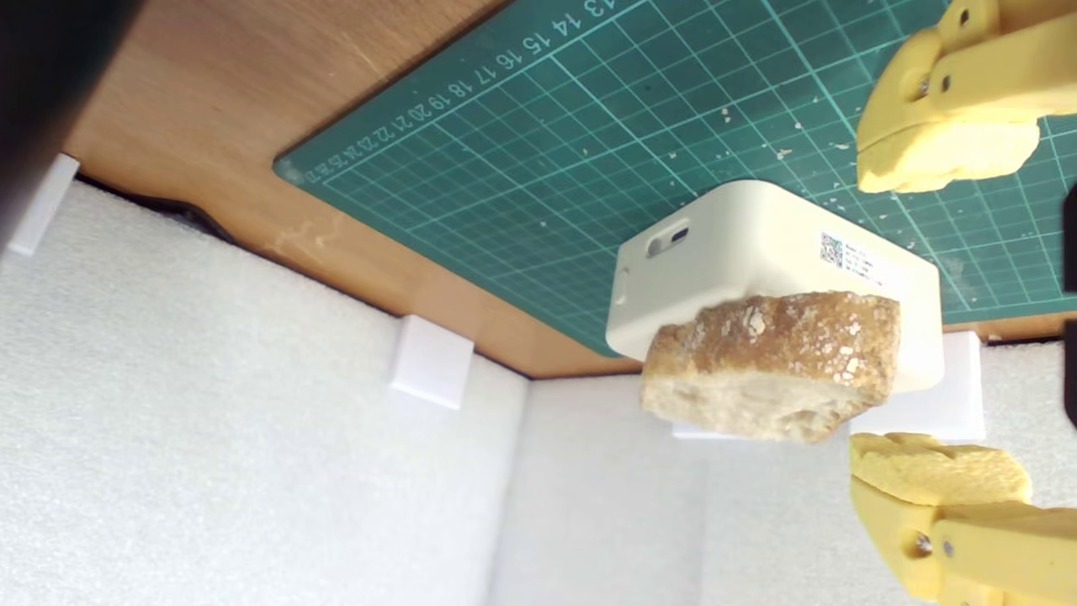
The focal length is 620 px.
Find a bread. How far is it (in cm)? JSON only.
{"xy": [770, 362], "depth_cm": 23.6}
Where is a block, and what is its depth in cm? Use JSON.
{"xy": [757, 243], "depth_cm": 27.0}
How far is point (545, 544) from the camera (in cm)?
57.3
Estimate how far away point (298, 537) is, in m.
0.471
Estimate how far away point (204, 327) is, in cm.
44.5
